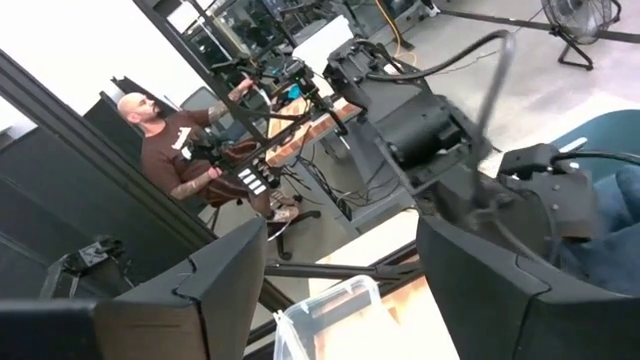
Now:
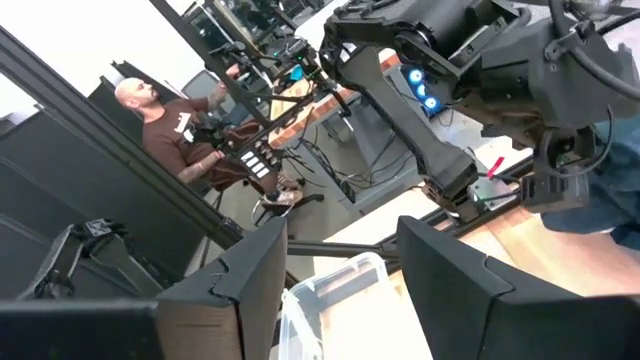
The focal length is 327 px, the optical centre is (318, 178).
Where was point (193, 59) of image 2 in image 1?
[191, 76]
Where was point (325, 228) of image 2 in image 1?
[322, 245]
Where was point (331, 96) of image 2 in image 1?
[328, 115]
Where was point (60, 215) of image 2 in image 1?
[54, 231]
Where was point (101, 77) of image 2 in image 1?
[101, 93]
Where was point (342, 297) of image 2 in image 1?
[336, 319]
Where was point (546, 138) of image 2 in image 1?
moved
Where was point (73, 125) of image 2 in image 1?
[73, 149]
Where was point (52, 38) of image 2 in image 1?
[54, 55]
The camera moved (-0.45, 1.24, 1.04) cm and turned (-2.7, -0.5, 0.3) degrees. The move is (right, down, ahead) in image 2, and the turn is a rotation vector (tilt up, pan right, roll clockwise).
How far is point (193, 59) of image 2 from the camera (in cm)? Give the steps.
In image 1: (191, 76)
Lens distortion: small
Corrected for the turn = (191, 76) rotated by (2.7, 0.5, -0.3) degrees = (192, 60)
Shift in x = 192 - 193 = -1 px, too small to triangulate
Depth by eye ≈ 343.0 cm
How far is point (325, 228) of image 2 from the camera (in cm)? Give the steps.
In image 1: (322, 245)
Lens distortion: small
Corrected for the turn = (322, 245) rotated by (2.7, 0.5, -0.3) degrees = (325, 229)
Shift in y = 229 - 228 = 1 px, too small to triangulate
Depth by eye ≈ 219.9 cm
